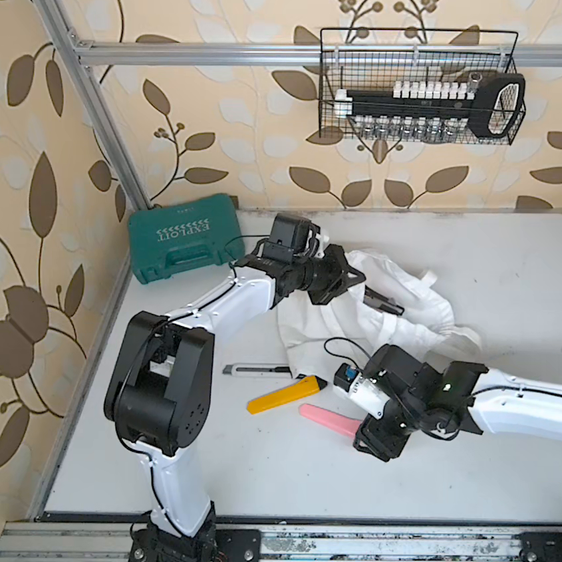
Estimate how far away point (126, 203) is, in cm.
120.2
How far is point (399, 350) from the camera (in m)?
0.660
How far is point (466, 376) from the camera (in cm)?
60.9
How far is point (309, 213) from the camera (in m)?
1.225
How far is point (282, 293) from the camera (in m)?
0.715
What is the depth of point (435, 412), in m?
0.606
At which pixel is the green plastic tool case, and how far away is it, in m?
(195, 233), 1.119 m
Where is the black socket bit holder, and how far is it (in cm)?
(408, 111), 87.3 cm
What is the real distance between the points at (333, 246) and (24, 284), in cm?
52.5
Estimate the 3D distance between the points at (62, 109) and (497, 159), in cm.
91.8
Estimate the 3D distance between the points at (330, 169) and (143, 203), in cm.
48.1
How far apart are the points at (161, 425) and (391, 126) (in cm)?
62.6
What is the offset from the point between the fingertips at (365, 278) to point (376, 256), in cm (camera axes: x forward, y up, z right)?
0.3, 4.1, 2.1
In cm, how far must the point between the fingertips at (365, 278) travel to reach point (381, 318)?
9.5
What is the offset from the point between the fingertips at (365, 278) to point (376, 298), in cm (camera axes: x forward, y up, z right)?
8.3, -4.5, 2.6
